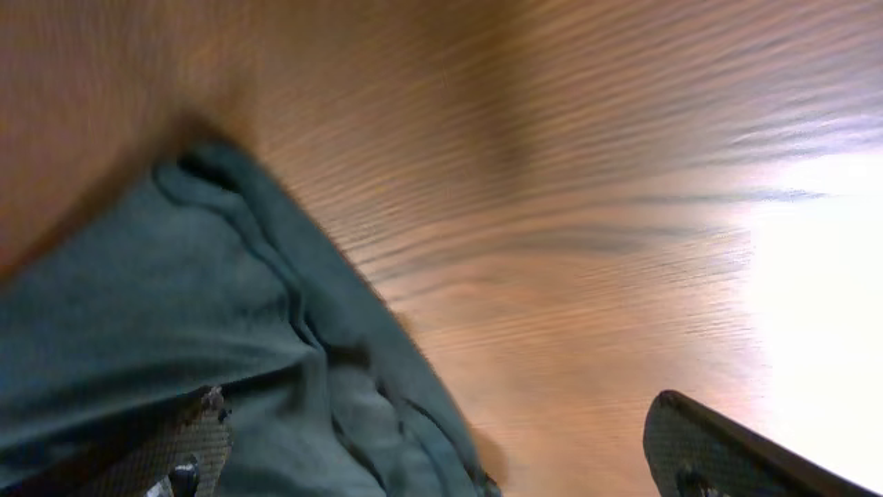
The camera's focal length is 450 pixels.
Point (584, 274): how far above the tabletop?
0.0 inches
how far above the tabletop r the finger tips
2.6 inches
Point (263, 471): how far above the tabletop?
0.7 inches
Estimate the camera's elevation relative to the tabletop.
5.0 inches
